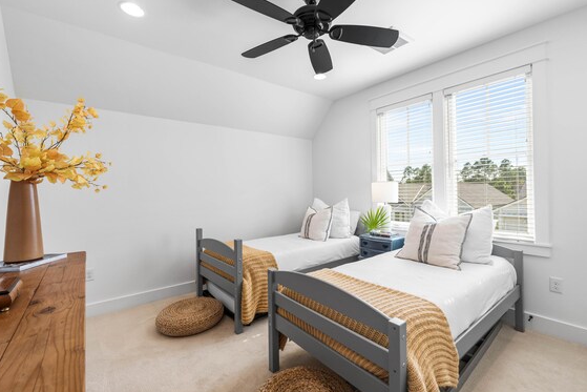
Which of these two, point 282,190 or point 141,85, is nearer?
point 141,85

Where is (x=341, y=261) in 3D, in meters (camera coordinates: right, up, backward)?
(0.59, -0.78, -3.43)

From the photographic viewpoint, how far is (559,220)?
90.9 inches

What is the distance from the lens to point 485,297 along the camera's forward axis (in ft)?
6.40

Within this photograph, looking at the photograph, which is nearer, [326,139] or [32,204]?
[32,204]

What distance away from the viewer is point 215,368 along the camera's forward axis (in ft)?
6.90

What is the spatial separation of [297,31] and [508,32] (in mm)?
2019

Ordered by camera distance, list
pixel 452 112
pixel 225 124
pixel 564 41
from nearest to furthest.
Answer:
pixel 564 41
pixel 452 112
pixel 225 124

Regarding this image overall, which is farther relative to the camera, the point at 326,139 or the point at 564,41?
the point at 326,139

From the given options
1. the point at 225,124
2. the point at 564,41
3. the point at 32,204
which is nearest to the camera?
the point at 32,204

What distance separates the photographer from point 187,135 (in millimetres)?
3628

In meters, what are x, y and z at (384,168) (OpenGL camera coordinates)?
(1.23, 0.37, -3.76)

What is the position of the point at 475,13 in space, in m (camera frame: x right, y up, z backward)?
(1.46, 1.47, -2.19)

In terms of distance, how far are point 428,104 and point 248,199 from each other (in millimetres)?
2639

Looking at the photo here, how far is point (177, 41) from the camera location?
2.65 metres

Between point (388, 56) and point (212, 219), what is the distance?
9.34 ft

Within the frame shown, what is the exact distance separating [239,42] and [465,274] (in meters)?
2.73

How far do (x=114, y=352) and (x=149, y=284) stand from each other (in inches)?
41.3

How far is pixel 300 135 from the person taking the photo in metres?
4.66

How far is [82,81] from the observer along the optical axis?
2827mm

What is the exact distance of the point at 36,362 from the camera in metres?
0.61

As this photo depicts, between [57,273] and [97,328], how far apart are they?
1.92 meters

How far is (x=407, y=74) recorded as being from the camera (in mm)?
3350
